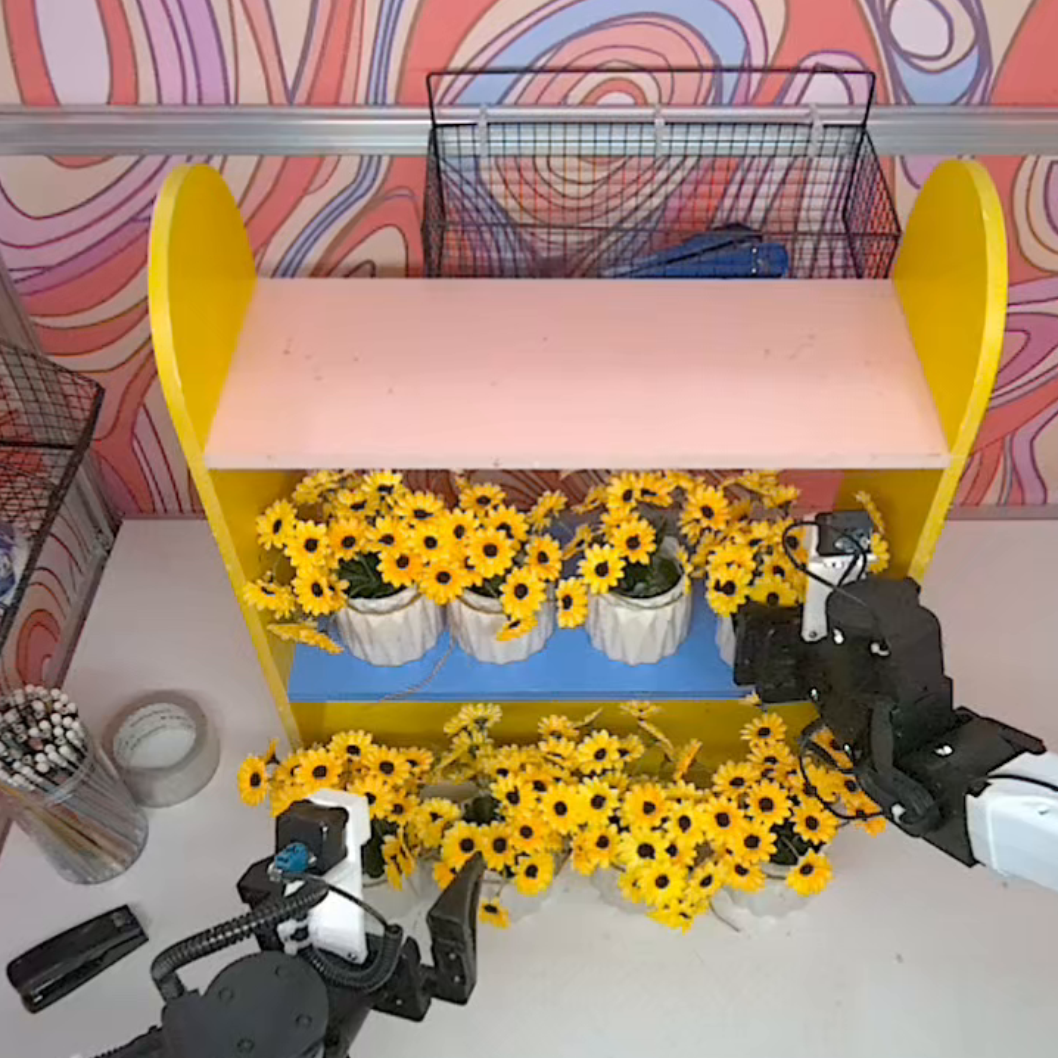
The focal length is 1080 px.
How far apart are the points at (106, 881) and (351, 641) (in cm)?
31.0
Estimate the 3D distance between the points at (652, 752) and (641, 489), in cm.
21.8
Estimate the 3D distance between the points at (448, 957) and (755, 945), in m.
0.392
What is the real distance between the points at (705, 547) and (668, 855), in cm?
23.7
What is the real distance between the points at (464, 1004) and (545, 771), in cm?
25.3
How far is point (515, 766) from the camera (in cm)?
87.4
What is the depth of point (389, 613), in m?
0.867
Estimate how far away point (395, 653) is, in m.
0.903
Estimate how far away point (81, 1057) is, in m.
0.552
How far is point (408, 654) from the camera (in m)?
0.909
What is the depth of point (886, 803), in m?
0.642
